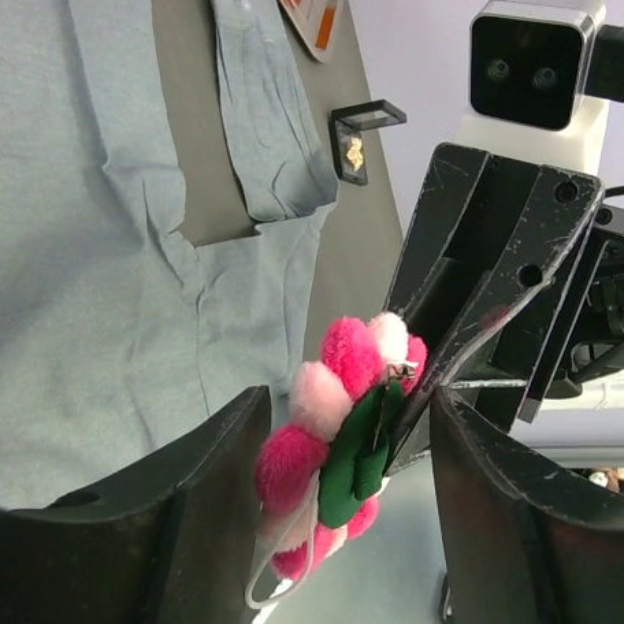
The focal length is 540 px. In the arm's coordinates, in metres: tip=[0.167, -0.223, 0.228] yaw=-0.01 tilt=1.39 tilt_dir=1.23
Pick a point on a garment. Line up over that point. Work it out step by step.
Garment: pixel (73, 334)
Where the gripper would land: (346, 398)
Gap right in the picture ≈ 0.038 m (measured in the arm's xy plane; from this camera angle, the point appears left of the landing spot)
Gap up in the picture ≈ 0.060 m
Picture right, in the arm's axes = (cos(yaw), sin(yaw)) = (cos(-0.01), sin(-0.01)) = (1.000, -0.010)
Picture up, in the arm's axes = (-sin(yaw), cos(yaw)) = (0.010, 1.000)
Move = gap right × picture right + gap up × picture up = 0.038 × (1.000, -0.010) + 0.060 × (0.010, 1.000) = (0.039, 0.060) m
Goal = tip + move = (0.167, -0.223) + (0.039, 0.060) = (0.206, -0.163) m
Distance to move = √(0.039² + 0.060²) = 0.072 m
Lined up before moving (within 0.02 m)? 0.072 ≥ 0.02, so no
